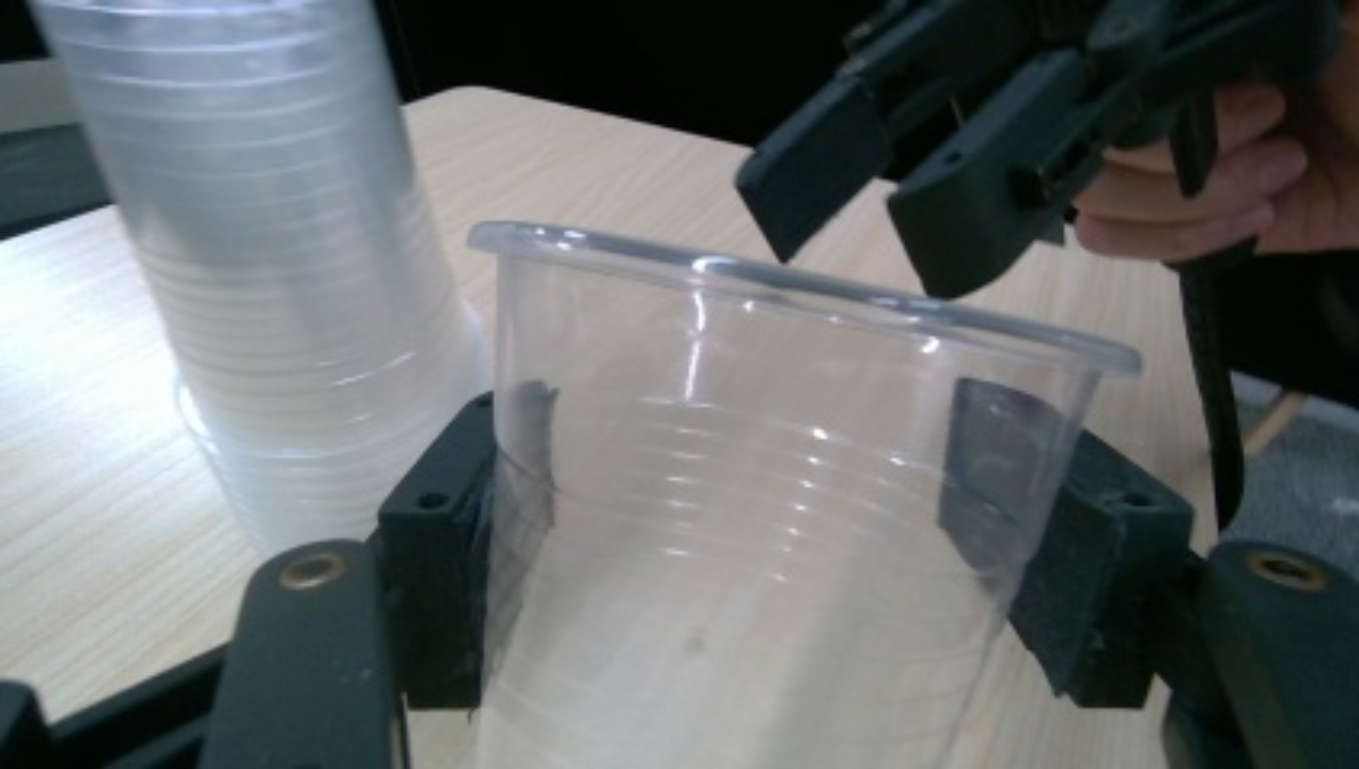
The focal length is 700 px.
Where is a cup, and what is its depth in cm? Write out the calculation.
Position in the image: (761, 552)
Endpoints: (495, 495), (1052, 495)
Apparent size = 1052 - 495 = 557 px
Physical size ~ 5.4 cm
Distance = focal length * physical size / apparent size = 700 * 5.4 / 557 = 6.8 cm
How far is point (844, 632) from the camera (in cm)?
6.4
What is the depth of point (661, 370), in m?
0.060
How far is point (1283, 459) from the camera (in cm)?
125.3
